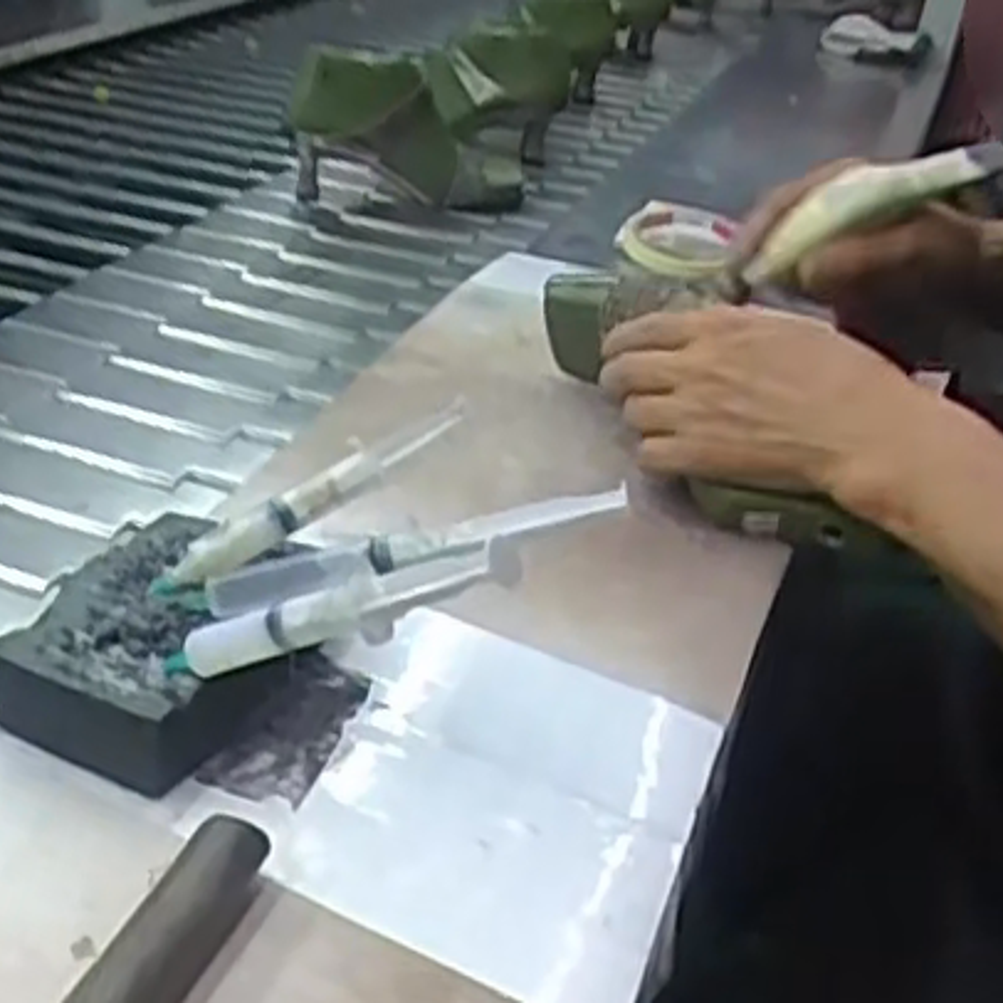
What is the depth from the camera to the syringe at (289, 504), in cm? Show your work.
Edges: (152, 589), (464, 411)
Actual size across the view ≈ 14.1 cm
Size in pixels = √((464 − 152)² + (589 − 411)²) = 359 px
Focal length ≈ 1420 px
Distance from the camera = focal length × actual size ÷ size in pixels = 1420 × 14.1 ÷ 359 = 55.8 cm
